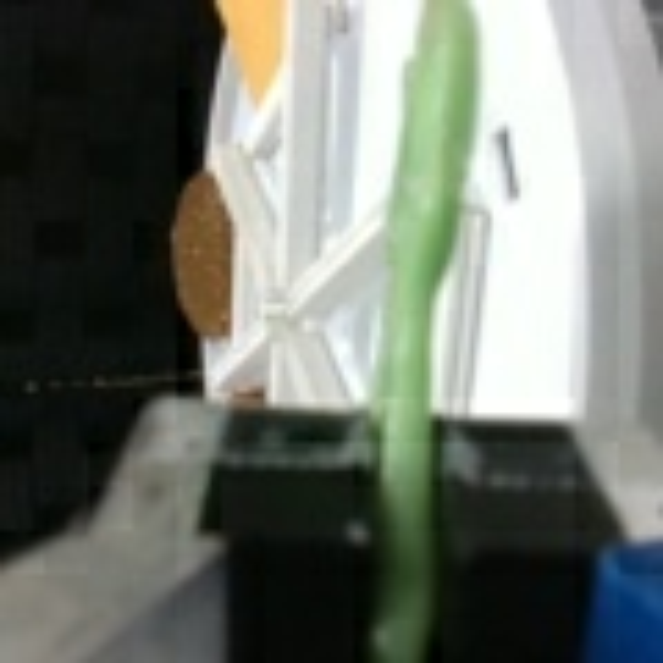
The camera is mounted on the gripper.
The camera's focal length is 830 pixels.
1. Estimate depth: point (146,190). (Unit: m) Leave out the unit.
0.673
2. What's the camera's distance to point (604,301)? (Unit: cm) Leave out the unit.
14.1
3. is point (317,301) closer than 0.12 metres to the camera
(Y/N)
N
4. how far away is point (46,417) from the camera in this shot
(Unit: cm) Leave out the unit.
71.9
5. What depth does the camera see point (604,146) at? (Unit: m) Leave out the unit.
0.143
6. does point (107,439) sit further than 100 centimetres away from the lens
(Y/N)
N
